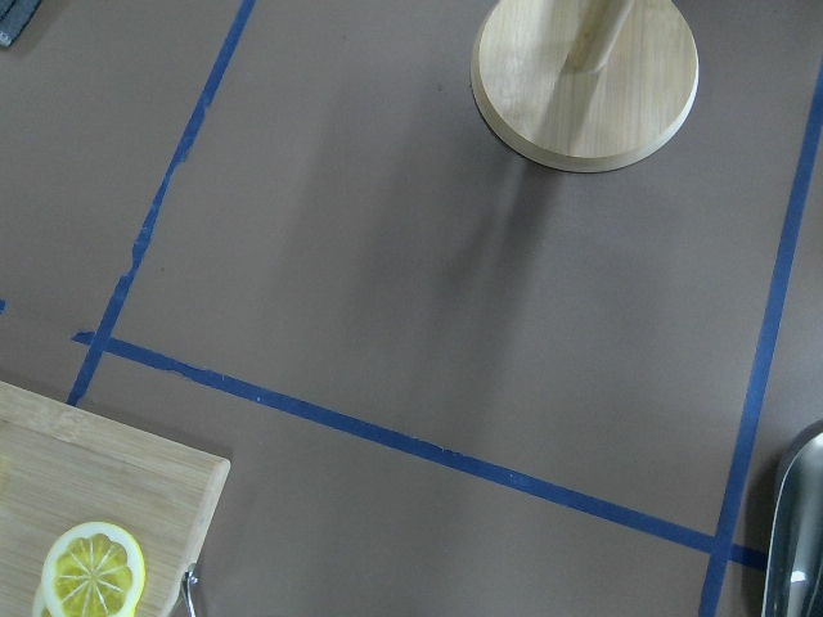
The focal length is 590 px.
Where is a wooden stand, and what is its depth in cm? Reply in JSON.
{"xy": [584, 84], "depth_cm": 39.3}
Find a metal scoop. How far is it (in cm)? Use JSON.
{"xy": [795, 552], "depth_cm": 32.4}
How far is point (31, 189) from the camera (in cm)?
40.9
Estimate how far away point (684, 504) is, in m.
0.35
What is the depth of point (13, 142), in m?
0.42
